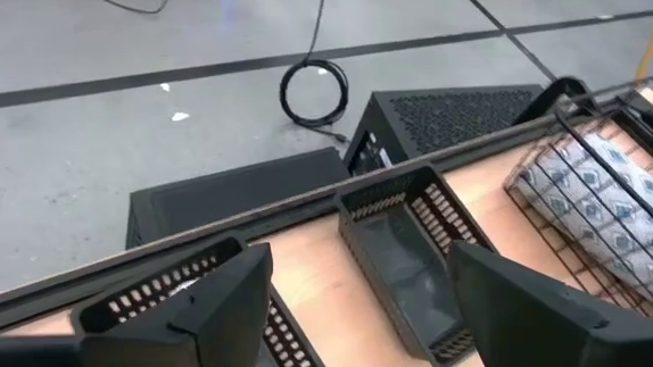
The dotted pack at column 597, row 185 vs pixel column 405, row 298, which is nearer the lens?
pixel column 405, row 298
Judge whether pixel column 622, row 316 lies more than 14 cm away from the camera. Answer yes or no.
no
